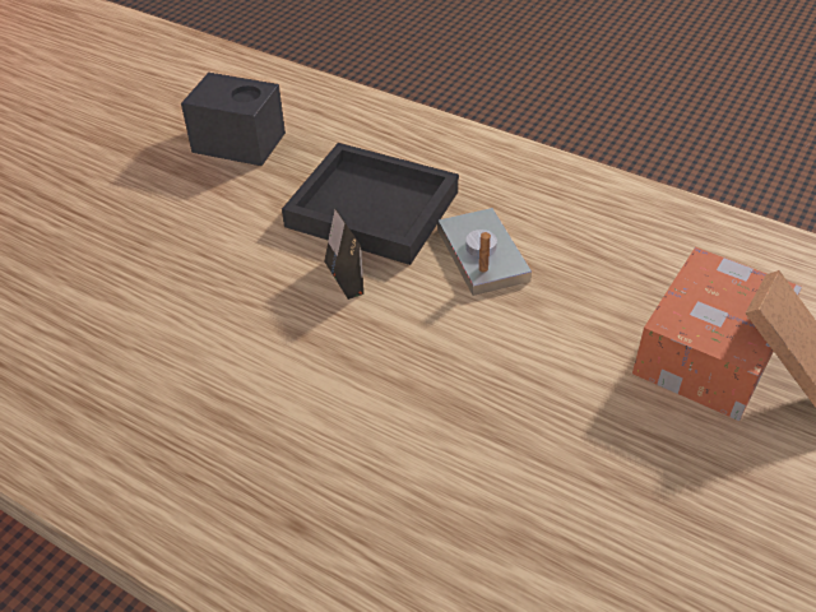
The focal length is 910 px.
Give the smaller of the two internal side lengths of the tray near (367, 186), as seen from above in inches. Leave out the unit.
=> 3
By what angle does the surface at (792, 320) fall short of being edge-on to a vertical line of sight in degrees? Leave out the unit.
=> 48
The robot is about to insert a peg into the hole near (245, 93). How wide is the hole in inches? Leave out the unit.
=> 1
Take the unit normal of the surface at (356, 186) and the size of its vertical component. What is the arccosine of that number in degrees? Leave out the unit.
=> 0
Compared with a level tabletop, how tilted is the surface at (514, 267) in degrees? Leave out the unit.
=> 0
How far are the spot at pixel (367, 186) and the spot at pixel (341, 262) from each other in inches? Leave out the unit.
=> 4
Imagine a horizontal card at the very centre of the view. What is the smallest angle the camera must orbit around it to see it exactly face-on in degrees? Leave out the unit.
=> 44
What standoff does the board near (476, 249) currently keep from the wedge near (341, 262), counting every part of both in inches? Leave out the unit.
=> 3
